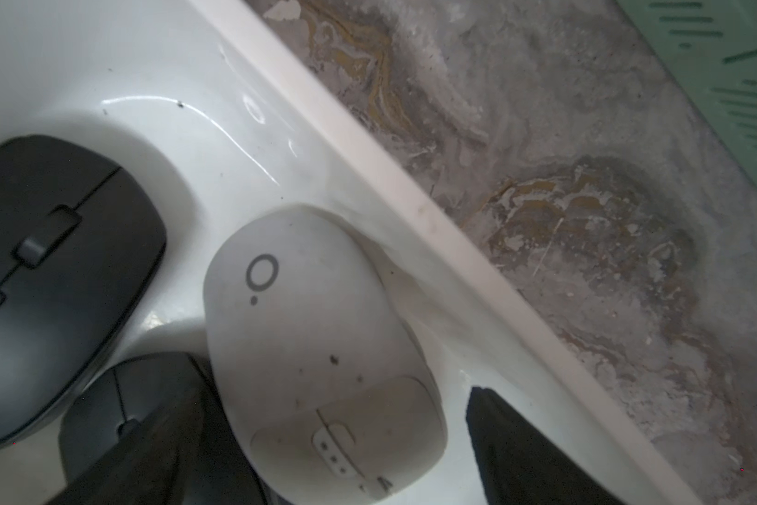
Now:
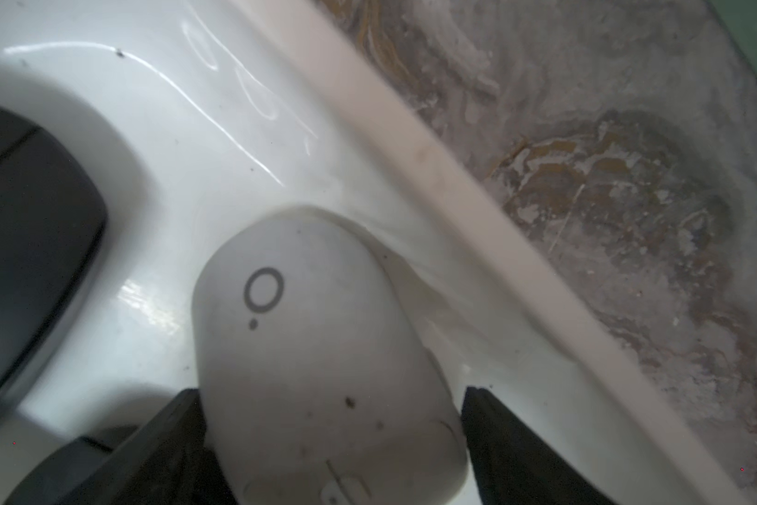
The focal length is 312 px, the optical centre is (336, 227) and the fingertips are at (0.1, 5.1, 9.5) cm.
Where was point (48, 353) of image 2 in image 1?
[111, 348]
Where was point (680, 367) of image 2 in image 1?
[654, 383]
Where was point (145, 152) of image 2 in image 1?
[195, 184]
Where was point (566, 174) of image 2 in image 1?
[547, 209]
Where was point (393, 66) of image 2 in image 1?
[400, 118]
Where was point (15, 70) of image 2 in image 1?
[98, 118]
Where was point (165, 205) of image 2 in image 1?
[209, 226]
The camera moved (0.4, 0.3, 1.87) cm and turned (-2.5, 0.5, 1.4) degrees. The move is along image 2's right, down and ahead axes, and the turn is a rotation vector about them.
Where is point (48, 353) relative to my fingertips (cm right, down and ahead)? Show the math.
Match in image 1: (111, 348)
Lens distortion: small
Without the rotation = (111, 348) rotated by (2.5, -0.5, -1.4) degrees = (113, 339)
Parallax in x = 113 - 48 = 65 px
Pixels from centre = 113 - 336 = -223 px
Depth = (focal length * move right - pixels from centre * move ahead) / parallax = (312 * 0.4 - (-223) * 1.87) / 65 = (124.8 - (-417.01)) / 65 = 541.81 / 65 = 8.3 cm
Right of the camera ~ -7.7 cm
Down from the camera ~ 3.2 cm
From the fingertips = (right, down, depth) - fingertips = (-7.7, 3.2, 8.3) - (0.1, 5.1, 9.5) = (-7.8, -1.9, -1.2) cm
Between the fingers? no
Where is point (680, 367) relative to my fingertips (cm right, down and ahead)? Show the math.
Match in image 1: (654, 383)
Lens distortion: small
Without the rotation = (654, 383) rotated by (2.5, -0.5, -1.4) degrees = (646, 358)
Parallax in x = 646 - 680 = -34 px
Pixels from centre = 646 - 336 = 310 px
Depth = (focal length * move right - pixels from centre * move ahead) / parallax = (312 * 0.4 - 310 * 1.87) / (-34) = (124.8 - 579.7) / (-34) = -454.9 / (-34) = 13.4 cm
Right of the camera ~ 14.8 cm
Down from the camera ~ 5.6 cm
From the fingertips = (right, down, depth) - fingertips = (14.8, 5.6, 13.4) - (0.1, 5.1, 9.5) = (14.7, 0.5, 3.9) cm
Between the fingers? no
